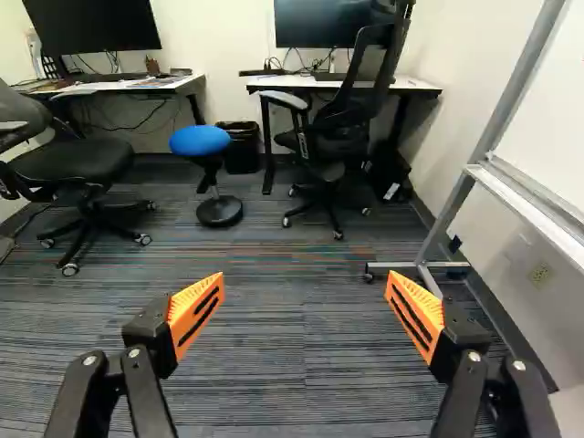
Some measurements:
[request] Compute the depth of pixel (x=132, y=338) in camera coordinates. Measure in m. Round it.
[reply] roughly 0.1 m
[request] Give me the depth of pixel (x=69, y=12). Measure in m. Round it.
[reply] roughly 1.3 m
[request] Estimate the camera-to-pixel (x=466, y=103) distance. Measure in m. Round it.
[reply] roughly 1.2 m
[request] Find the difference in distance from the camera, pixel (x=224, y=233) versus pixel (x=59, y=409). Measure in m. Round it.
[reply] roughly 1.4 m
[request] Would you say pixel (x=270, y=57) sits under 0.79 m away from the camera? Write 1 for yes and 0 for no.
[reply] 0
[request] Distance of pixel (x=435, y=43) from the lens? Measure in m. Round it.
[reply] roughly 1.5 m
